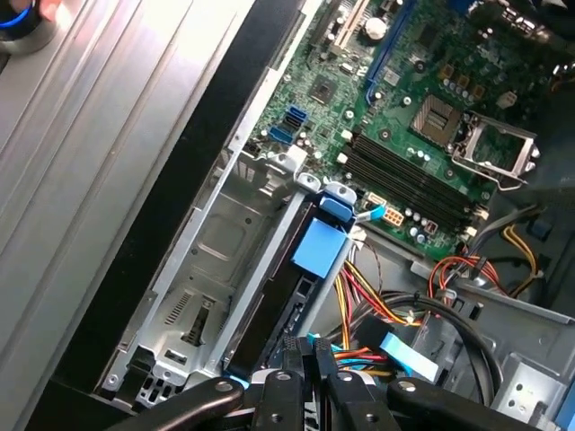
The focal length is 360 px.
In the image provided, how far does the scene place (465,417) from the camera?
0.298 feet

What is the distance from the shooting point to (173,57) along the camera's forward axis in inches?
12.95

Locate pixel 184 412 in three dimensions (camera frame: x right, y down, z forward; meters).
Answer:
(-0.026, 0.049, 0.089)

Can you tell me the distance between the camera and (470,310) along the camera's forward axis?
0.352 m

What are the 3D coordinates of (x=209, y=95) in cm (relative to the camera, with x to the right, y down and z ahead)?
(-3.6, -5.7, 16.1)

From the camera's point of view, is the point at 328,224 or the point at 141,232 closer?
the point at 141,232

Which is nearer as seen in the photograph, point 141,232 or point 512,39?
point 141,232

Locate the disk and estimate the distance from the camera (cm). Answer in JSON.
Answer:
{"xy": [278, 304], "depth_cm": 18.8}

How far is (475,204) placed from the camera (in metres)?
0.329

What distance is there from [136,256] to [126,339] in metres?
0.040

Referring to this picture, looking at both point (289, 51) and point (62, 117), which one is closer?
point (289, 51)

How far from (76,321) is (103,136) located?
172 mm

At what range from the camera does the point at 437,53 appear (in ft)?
1.107

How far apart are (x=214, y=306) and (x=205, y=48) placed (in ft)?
0.784

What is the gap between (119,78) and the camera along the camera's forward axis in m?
0.323

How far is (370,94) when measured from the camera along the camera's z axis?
0.319 meters

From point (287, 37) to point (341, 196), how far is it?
0.082m

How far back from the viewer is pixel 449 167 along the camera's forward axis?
1.124ft
